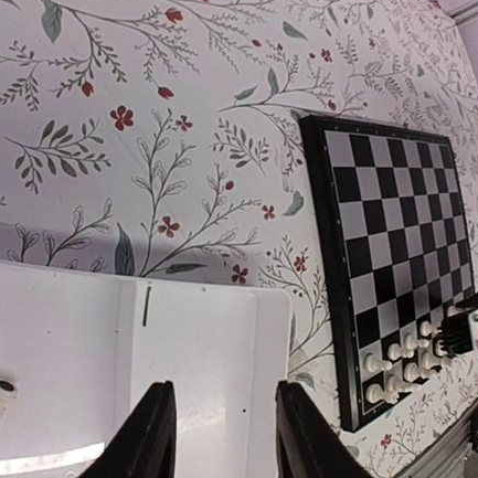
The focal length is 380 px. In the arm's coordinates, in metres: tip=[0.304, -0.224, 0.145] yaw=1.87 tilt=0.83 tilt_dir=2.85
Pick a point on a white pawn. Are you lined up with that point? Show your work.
White pawn: pixel (374, 364)
Going straight down, the gripper lands at: (106, 336)
Gap right in the image ≈ 0.222 m
Gap up in the image ≈ -0.041 m
Image right, in the arm's axes = (cos(yaw), sin(yaw)) = (cos(1.87), sin(1.87)) = (-0.295, 0.956)
Image up, in the arm's axes = (-sin(yaw), cos(yaw)) = (-0.956, -0.295)
Move = gap right * image right + gap up * image up = 0.222 * (-0.295, 0.956) + (-0.041) * (-0.956, -0.295) = (-0.026, 0.224) m
Target = tip + move = (0.304, -0.224) + (-0.026, 0.224) = (0.278, 0.000) m
Length of the move = sqrt((-0.026)^2 + 0.224^2) = 0.226 m
Lined up (within 0.02 m)? 0.226 >= 0.02, so no
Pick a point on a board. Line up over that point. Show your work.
Board: pixel (386, 191)
Going straight down, the gripper lands at: (106, 336)
Gap right in the image ≈ 0.256 m
Gap up in the image ≈ 0.120 m
Image right, in the arm's axes = (cos(yaw), sin(yaw)) = (cos(1.87), sin(1.87)) = (-0.295, 0.956)
Image up, in the arm's axes = (-sin(yaw), cos(yaw)) = (-0.956, -0.295)
Move = gap right * image right + gap up * image up = 0.256 * (-0.295, 0.956) + 0.120 * (-0.956, -0.295) = (-0.190, 0.209) m
Target = tip + move = (0.304, -0.224) + (-0.190, 0.209) = (0.114, -0.015) m
Length of the move = sqrt((-0.190)^2 + 0.209^2) = 0.282 m
Already lined up (within 0.02 m)? 0.282 >= 0.02, so no
